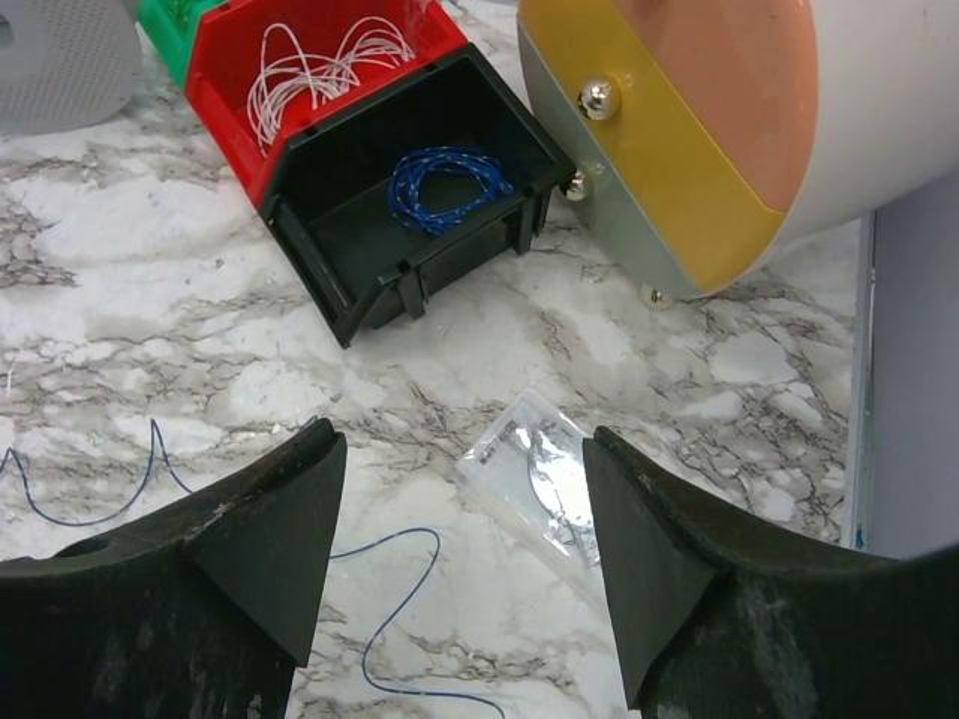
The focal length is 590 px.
In the photo, does the blue coil seen at column 444, row 161 sit to the right or to the left of the fingertips? -> Left.
is the robot's hand on the left or right of the grey perforated spool seen at column 71, row 59 in this shot? -> Right.
